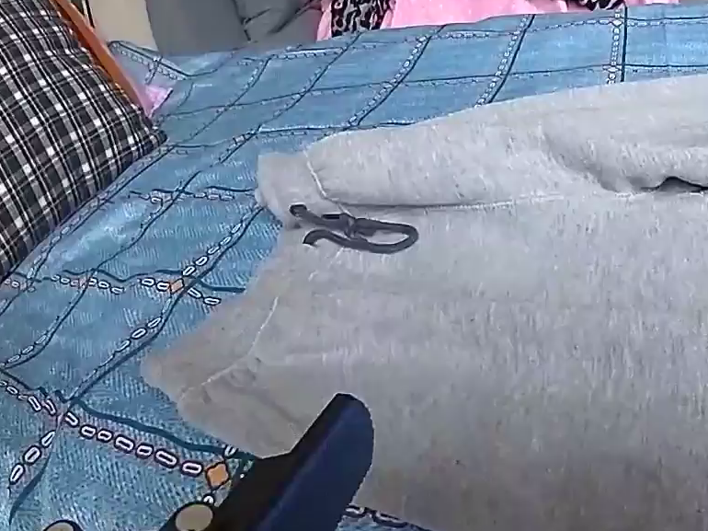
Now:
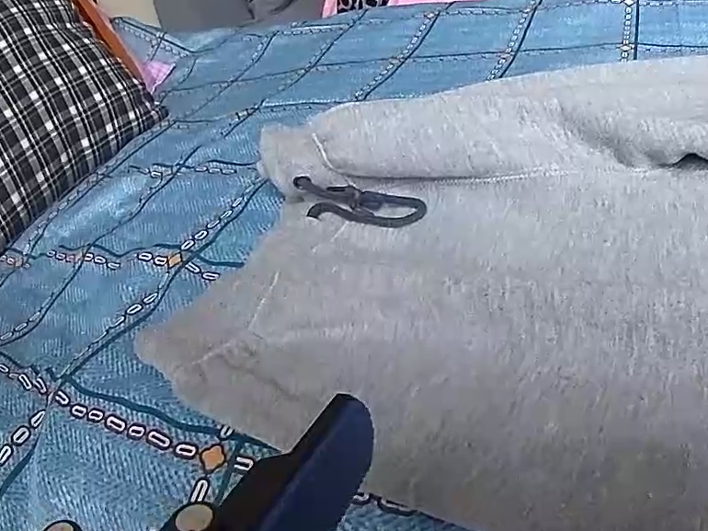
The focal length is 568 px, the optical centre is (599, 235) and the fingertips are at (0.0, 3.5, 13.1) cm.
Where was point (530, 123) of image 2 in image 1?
[515, 151]
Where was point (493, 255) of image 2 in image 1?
[481, 280]
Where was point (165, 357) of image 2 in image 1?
[171, 380]
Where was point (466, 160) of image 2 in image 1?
[455, 188]
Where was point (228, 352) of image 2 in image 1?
[230, 376]
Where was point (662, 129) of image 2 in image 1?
[642, 154]
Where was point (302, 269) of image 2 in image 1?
[300, 294]
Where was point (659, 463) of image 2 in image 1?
[635, 477]
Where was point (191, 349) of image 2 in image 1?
[195, 373]
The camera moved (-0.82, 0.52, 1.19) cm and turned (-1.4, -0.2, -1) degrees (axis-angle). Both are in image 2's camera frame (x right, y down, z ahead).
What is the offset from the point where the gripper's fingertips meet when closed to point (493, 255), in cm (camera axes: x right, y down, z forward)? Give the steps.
Same point in image 1: (481, 280)
Lens distortion: too large to triangulate
Estimated depth ≈ 28.0 cm
Right of the camera = (x - centre x) * depth / focal length = (493 - 599) * 28.0 / 568 = -5.2 cm
Down from the camera = (y - centre y) * depth / focal length = (255 - 235) * 28.0 / 568 = 1.0 cm
From the fingertips = (right, down, depth) - fingertips = (-5.2, 1.0, 28.0) - (0.0, 3.5, 13.1) = (-5.2, -2.5, 14.9) cm
If I closed now, would that point be between the fingertips? no
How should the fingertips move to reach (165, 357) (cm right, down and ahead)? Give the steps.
Same point in image 1: (171, 380)
Lens distortion: too large to triangulate
Estimated depth ≈ 19.6 cm
Right of the camera ≈ -19.6 cm
Down from the camera ≈ 5.5 cm
From the fingertips = (right, down, depth) - fingertips = (-19.6, 5.5, 19.6) - (0.0, 3.5, 13.1) = (-19.6, 2.0, 6.5) cm
If I closed now, would that point be between the fingertips? no
